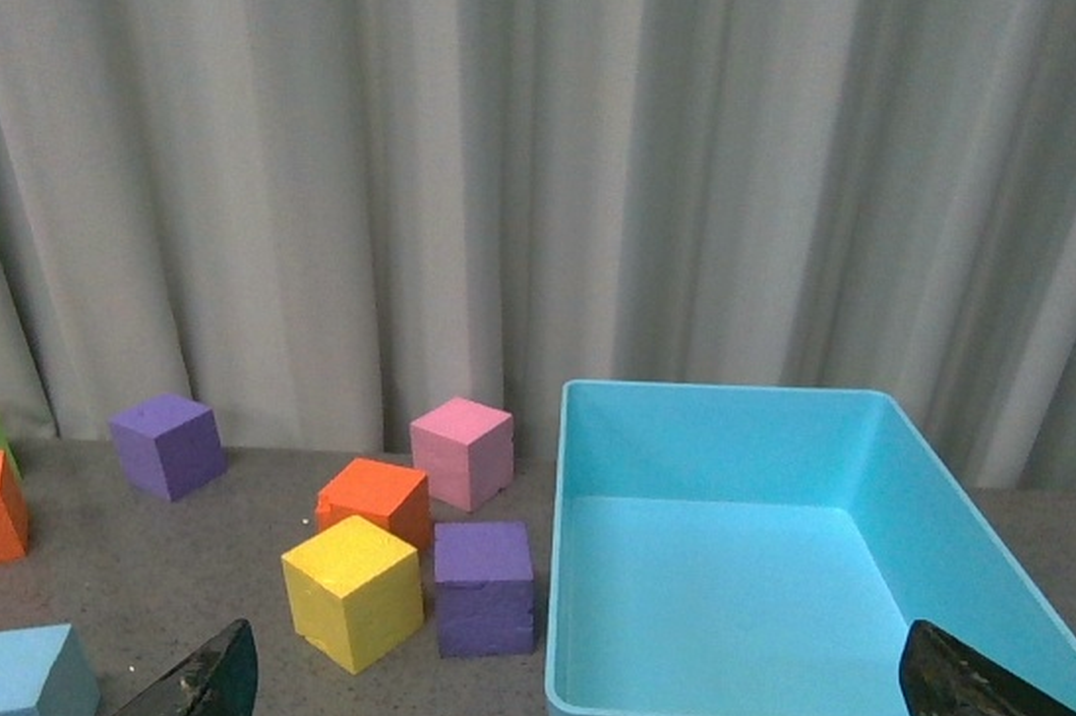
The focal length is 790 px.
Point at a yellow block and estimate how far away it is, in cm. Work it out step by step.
Position in the image: (355, 593)
Edges: (323, 533), (390, 649)
Span in pixels = √((390 - 323)² + (649 - 533)²) = 134 px
Real span ≈ 8.3 cm
Depth = focal length × real span / span in pixels = 790 × 8.3 / 134 = 48.9 cm
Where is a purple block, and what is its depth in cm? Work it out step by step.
Position in the image: (168, 445)
Edges: (122, 465), (215, 428)
Span in pixels = √((215 - 122)² + (465 - 428)²) = 100 px
Real span ≈ 8.4 cm
Depth = focal length × real span / span in pixels = 790 × 8.4 / 100 = 66.4 cm
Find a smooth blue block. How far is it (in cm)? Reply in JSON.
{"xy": [10, 701], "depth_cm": 37.7}
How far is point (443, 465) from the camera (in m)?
0.626
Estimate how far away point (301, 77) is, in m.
0.557
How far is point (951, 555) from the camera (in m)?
0.462
